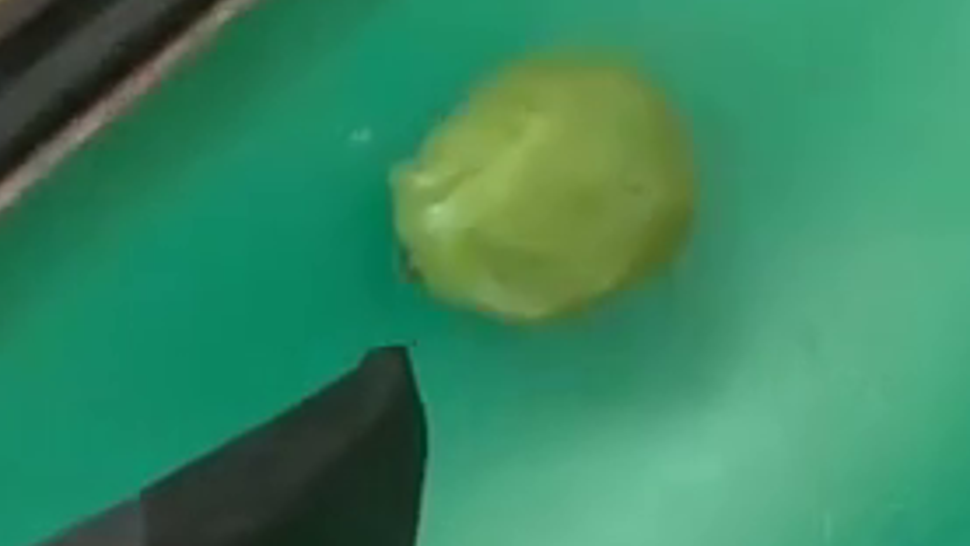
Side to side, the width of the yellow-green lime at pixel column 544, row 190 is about 0.051 m.
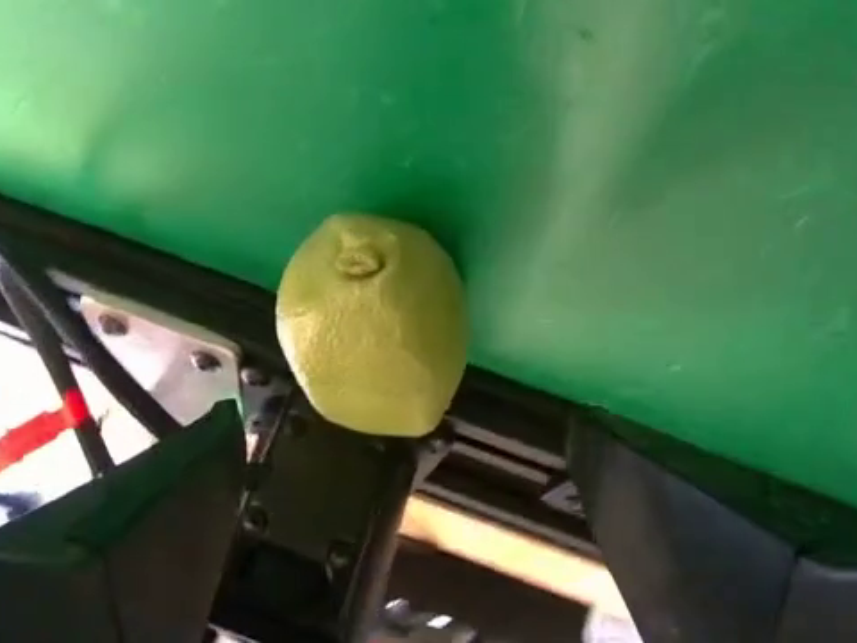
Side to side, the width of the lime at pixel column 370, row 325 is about 0.043 m.
